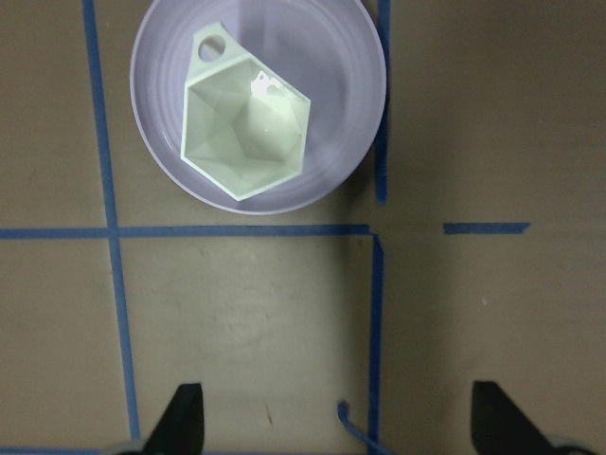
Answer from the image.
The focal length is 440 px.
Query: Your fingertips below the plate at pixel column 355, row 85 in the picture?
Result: Yes.
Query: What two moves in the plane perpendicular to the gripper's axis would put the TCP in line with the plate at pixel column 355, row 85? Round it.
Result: Move the gripper 3 centimetres right and 15 centimetres up.
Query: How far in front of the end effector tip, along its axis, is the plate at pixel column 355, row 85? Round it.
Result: Looks like 21 centimetres.
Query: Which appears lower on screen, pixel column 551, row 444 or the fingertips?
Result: In the image, pixel column 551, row 444 appears lower than the fingertips.
